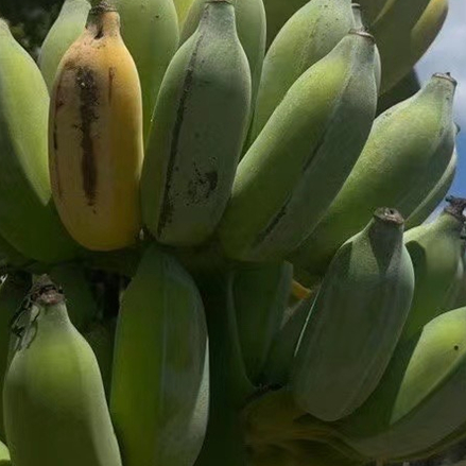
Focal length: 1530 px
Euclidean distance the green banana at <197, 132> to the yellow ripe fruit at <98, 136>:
4 cm
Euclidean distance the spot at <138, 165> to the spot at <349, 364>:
13 cm
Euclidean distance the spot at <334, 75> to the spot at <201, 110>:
7 cm
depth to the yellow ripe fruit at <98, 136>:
68 cm
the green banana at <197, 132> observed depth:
67 cm
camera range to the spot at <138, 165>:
69 cm
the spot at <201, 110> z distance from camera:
67 cm
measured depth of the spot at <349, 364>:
69 cm
